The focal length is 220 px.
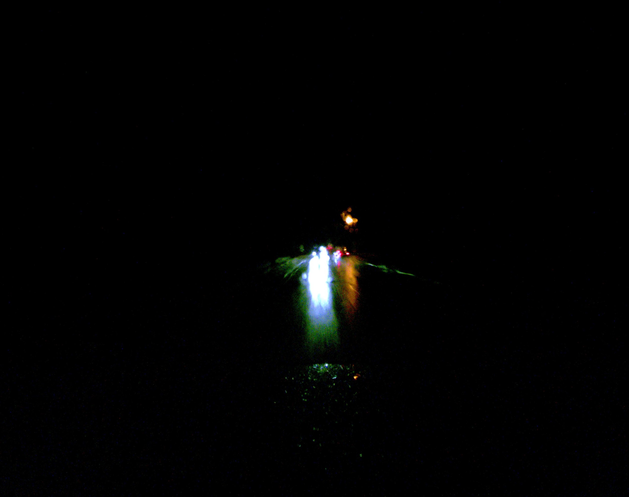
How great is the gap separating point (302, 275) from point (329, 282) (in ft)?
11.3

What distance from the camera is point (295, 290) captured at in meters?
9.13

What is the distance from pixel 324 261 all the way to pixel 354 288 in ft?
57.0

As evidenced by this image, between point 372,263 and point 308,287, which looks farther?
point 372,263

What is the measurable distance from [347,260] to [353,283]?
587 inches

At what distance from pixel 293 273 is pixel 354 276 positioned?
170 inches

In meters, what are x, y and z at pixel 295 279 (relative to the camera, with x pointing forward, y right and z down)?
(12.31, -1.14, 1.61)

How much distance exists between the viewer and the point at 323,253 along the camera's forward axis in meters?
39.8

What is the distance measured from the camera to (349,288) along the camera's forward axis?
9.17 metres

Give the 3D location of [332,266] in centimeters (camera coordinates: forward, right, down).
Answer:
(1944, 150, 139)

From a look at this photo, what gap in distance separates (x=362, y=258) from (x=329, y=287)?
795 inches

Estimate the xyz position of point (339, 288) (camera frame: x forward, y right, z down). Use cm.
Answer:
(919, 101, 156)

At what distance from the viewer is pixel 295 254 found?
38.3 m

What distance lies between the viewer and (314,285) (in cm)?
1019

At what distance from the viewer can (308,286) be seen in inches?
397

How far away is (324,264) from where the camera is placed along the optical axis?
2248 centimetres

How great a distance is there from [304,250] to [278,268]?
36929 millimetres

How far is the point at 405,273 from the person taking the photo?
1261 cm

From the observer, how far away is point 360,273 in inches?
553
